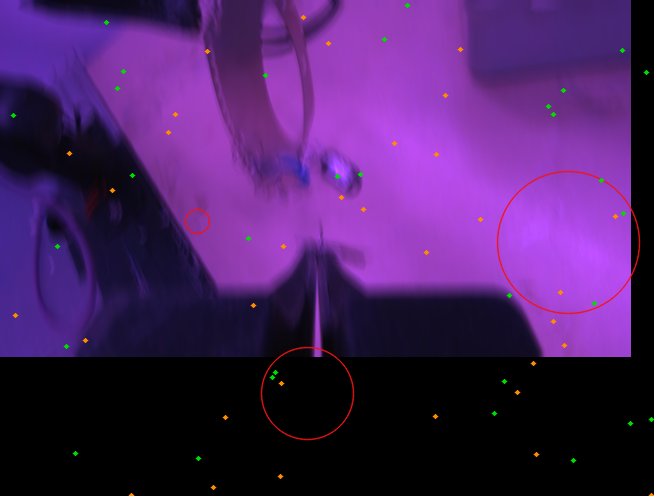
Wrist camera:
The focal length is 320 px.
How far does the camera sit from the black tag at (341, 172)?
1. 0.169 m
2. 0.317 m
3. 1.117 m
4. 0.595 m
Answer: 2
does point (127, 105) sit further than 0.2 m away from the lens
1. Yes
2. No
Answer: 1
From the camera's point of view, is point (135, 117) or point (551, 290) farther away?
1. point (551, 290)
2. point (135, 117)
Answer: 2
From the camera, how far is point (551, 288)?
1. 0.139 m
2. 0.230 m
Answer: 2
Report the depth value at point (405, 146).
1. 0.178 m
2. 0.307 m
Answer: 2
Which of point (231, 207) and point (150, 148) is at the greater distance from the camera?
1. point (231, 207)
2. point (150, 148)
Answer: 2
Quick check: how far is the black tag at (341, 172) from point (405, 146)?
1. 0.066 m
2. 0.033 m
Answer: 1
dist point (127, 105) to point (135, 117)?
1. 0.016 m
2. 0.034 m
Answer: 2
